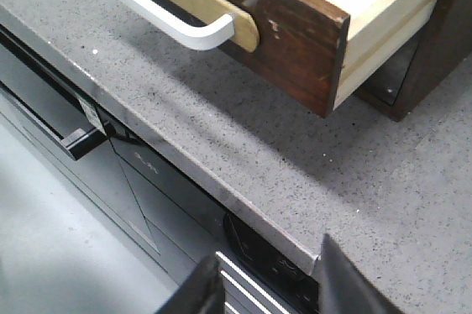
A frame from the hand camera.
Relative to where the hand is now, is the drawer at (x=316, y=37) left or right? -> For the drawer at (x=316, y=37), it's right.
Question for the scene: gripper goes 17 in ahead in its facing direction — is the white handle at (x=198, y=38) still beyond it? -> No
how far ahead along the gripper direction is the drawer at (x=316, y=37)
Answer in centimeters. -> 15.6 cm in the pointing direction.
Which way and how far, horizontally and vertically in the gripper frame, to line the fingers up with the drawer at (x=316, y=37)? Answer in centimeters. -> It's 2.5 cm to the right and 5.9 cm up in the gripper's frame.
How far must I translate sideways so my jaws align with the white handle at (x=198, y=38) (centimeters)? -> Should be 4.8 cm to the left.
